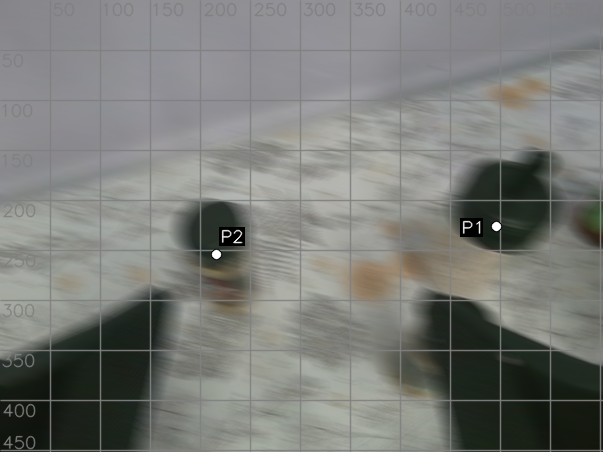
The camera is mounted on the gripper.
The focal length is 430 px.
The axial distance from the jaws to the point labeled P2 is 7.9cm.
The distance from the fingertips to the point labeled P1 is 17.6cm.
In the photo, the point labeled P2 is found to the left of the gripper.
